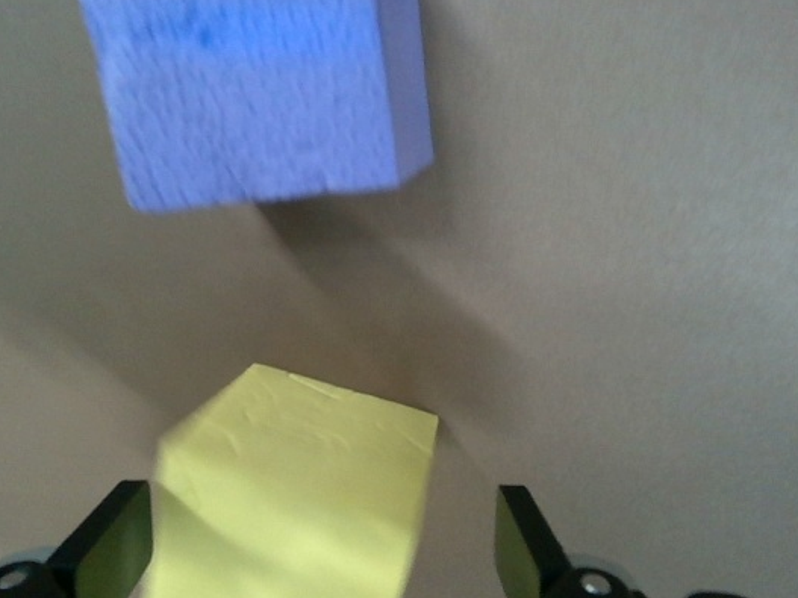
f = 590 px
Question: Robot, is the light blue block @ (261,59) under 6.6 cm from your finger tips? Yes or no?
Answer: No.

Question: How should the jaws travel relative to themselves to get to the yellow block @ (291,486)? Answer in a sentence.
Answer: In gripper coordinates, the offset from the fingertips to the yellow block @ (291,486) is 0.6 cm left, 1.8 cm up and 2.3 cm back.

